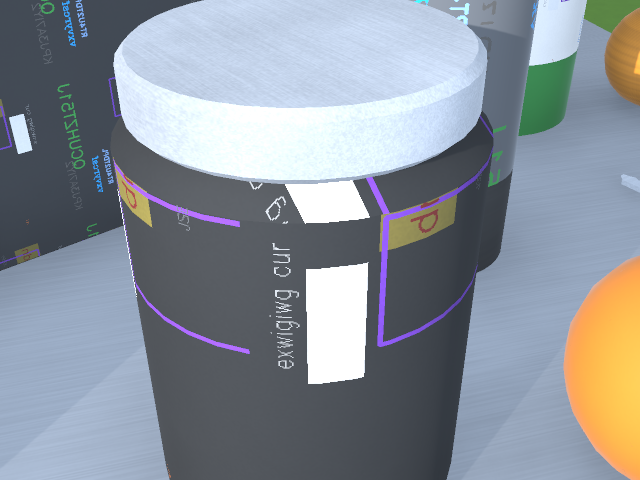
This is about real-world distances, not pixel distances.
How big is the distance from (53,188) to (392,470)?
0.638 feet

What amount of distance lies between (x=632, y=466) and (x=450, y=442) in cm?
4.7

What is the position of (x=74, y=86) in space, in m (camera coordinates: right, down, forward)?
(-0.096, -0.060, 0.295)

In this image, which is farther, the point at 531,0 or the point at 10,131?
the point at 10,131

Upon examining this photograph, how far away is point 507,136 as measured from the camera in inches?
10.95

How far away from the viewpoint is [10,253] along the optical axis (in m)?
0.308

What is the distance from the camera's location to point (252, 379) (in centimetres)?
15.9

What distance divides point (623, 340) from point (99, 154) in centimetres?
21.7

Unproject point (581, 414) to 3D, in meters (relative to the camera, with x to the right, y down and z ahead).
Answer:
(0.072, 0.048, 0.208)

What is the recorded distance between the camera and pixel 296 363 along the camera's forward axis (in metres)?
0.155

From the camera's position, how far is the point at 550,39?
0.386 meters

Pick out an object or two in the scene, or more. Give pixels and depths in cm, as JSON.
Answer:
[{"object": "jar", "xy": [304, 232], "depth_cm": 13.7}]

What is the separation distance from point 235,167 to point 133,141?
0.031 metres

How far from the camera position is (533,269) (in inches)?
12.15

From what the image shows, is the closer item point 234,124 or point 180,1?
point 234,124

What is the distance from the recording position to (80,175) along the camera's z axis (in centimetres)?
31.3

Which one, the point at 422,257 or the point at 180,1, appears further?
the point at 180,1

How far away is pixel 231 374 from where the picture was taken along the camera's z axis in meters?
0.160
